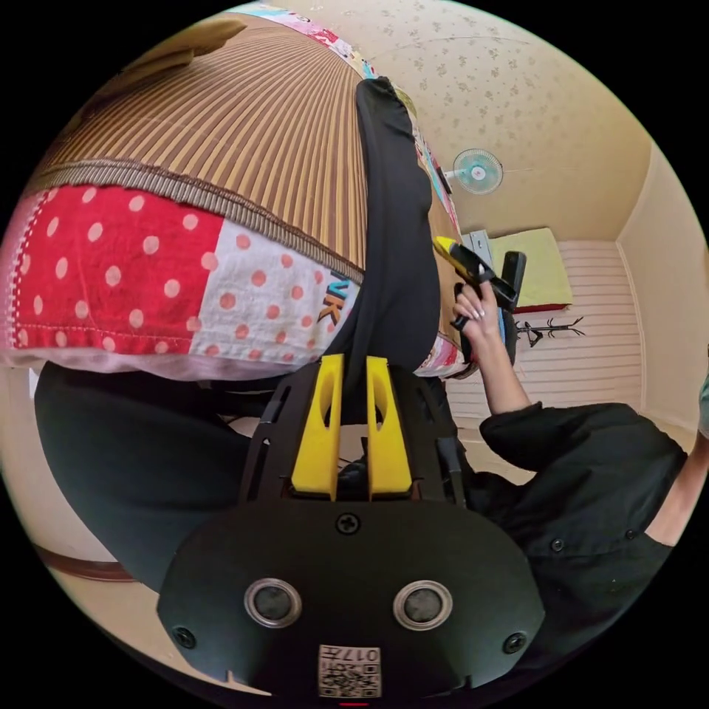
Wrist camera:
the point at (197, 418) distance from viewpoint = 16 centimeters
